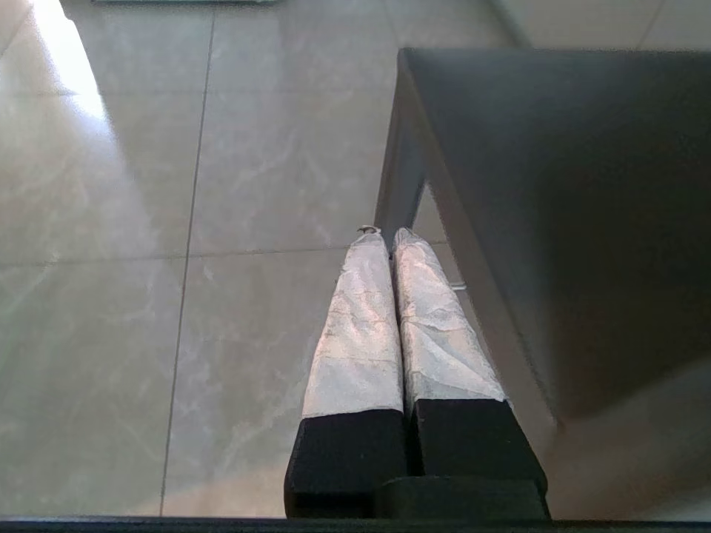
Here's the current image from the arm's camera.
Report the depth value at the surface at column 603, row 133. Reply in plain English. Estimated at 15 inches.
depth from camera for the surface at column 74, row 106
Reply in plain English. The camera is 51 inches from the surface at column 74, row 106.
the depth at the surface at column 149, row 136? Reply in plain English. Its depth is about 49 inches.
Judge whether the surface at column 126, row 204 lies more than 62 inches away from the camera. no
Give me the depth of the surface at column 338, row 21. Reply in plain English. Its depth is about 68 inches.
